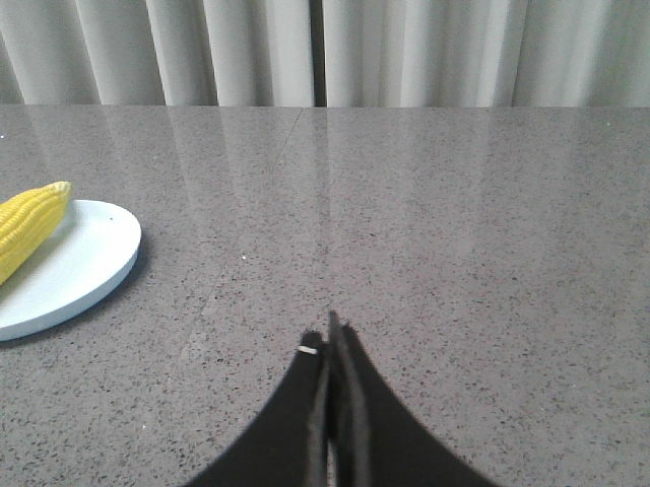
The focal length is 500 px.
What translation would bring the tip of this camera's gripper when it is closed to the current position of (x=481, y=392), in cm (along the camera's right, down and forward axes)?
(9.4, 6.5, 18.7)

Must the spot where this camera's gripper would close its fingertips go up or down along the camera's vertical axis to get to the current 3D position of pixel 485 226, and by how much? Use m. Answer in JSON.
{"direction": "up", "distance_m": 0.037}

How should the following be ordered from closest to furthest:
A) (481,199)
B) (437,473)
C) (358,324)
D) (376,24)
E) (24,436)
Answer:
1. (437,473)
2. (24,436)
3. (358,324)
4. (481,199)
5. (376,24)

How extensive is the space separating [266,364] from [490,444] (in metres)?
0.141

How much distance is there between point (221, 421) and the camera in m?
0.292

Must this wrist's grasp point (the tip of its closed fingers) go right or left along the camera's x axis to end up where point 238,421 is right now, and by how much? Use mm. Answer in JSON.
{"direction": "left", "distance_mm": 52}

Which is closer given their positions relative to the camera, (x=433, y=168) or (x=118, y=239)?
(x=118, y=239)

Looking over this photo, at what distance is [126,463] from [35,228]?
0.242 m

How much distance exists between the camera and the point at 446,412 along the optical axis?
0.292m

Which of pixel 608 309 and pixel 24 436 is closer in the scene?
pixel 24 436

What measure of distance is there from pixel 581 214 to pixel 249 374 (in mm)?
345

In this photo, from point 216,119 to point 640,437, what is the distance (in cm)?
63.3

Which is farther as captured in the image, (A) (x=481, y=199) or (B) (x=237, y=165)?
(B) (x=237, y=165)

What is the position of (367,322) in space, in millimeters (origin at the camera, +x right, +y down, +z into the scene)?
(33, 65, 358)

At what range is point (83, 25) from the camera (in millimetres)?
749

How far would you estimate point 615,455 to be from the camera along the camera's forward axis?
0.872 ft

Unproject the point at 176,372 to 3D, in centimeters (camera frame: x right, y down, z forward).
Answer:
(-9.4, 9.1, 32.5)

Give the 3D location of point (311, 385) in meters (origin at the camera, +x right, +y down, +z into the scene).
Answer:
(-0.002, 0.027, 0.088)

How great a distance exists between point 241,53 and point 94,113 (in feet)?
0.805

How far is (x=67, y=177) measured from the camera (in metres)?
0.586

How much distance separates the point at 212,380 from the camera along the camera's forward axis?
0.318 metres

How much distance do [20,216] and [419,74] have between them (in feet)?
1.782

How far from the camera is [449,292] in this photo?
38.3 centimetres

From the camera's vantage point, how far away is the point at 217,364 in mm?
329

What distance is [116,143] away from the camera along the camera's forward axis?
670mm

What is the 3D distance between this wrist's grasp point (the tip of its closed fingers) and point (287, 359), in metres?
0.222

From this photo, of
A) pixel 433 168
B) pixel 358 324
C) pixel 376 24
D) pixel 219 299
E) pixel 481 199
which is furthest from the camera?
pixel 376 24
